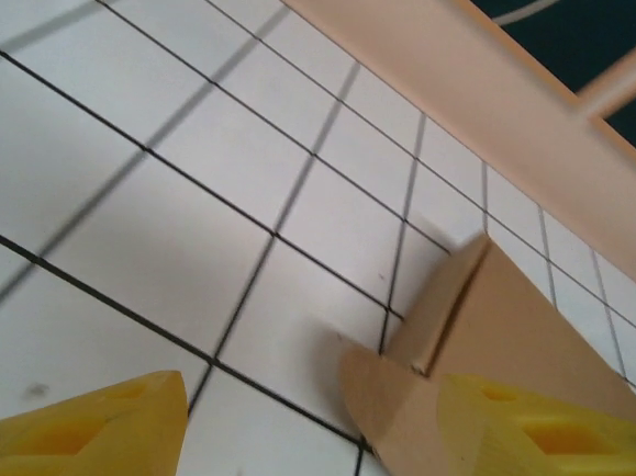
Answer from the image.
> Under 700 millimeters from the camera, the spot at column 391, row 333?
Yes
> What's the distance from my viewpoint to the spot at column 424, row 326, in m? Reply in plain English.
In this image, the depth of the spot at column 424, row 326 is roughly 0.275 meters.
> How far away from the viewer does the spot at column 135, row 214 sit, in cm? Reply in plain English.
In this image, the depth of the spot at column 135, row 214 is roughly 24.5 centimeters.
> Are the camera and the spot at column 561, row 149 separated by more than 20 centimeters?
Yes
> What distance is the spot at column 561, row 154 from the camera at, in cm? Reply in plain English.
The spot at column 561, row 154 lies at roughly 55.6 centimeters from the camera.
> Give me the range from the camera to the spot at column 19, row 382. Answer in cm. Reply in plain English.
The distance from the camera to the spot at column 19, row 382 is 17.5 centimeters.
